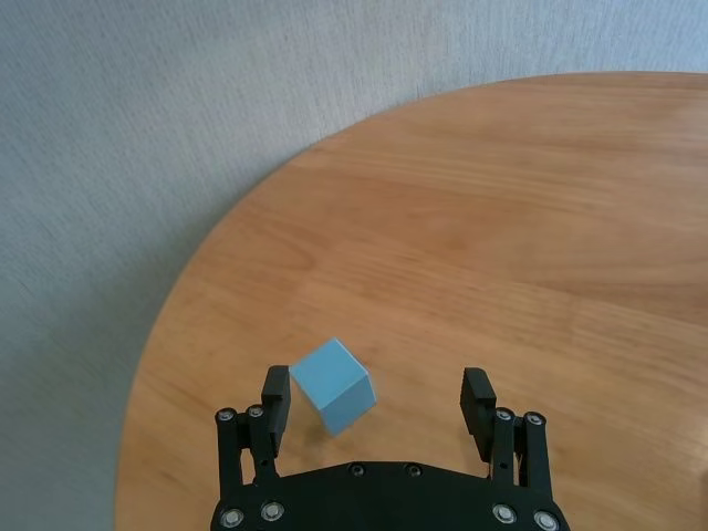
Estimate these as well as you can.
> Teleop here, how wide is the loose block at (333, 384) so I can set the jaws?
3.0 centimeters
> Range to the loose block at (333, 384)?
21.0 centimeters
